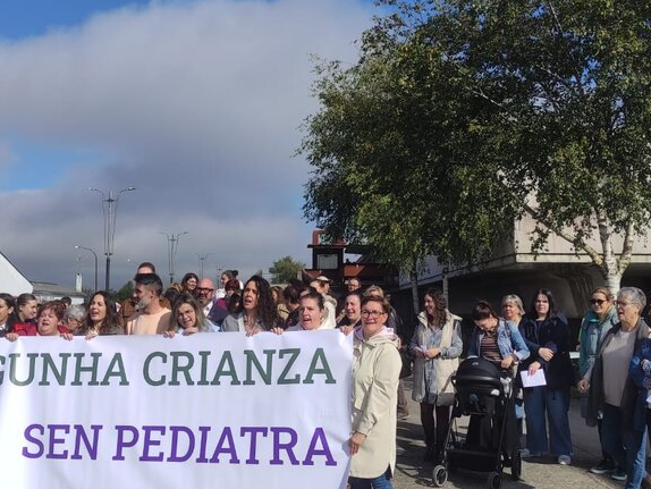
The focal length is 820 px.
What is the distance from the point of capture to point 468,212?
1548cm

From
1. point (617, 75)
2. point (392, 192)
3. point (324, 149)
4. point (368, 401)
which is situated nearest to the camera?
point (368, 401)

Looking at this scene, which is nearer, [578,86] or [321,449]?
[321,449]

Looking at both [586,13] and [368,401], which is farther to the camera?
[586,13]

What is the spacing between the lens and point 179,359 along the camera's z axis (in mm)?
6124

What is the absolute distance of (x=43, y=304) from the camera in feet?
26.9

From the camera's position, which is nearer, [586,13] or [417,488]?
[417,488]

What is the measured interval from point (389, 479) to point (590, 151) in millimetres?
9758

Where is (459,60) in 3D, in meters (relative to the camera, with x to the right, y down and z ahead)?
(2.46, -3.37, 14.99)

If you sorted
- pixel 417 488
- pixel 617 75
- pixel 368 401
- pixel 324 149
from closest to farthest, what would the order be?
pixel 368 401 < pixel 417 488 < pixel 617 75 < pixel 324 149

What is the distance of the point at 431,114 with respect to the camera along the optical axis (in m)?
15.4

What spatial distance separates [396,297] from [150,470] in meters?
45.5

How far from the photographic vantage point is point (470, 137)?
14928 mm

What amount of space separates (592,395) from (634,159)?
6927 millimetres

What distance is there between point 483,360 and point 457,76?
7.84 meters

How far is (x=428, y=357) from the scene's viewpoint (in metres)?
8.71

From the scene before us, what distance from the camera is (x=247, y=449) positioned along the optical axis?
5.85 m

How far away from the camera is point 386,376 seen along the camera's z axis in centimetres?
554

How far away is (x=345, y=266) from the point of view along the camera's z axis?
33.5 meters

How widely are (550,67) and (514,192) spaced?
2382 millimetres

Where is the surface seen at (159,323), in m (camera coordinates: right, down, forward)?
(-1.37, 0.65, 6.68)

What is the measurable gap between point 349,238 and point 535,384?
26919mm

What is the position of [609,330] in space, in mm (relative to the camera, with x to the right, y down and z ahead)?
(2750, 834, 8067)
